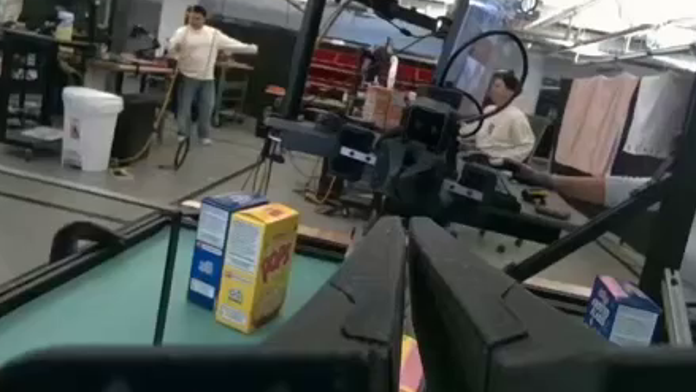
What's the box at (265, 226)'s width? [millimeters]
71 mm
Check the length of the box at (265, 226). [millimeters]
133 mm
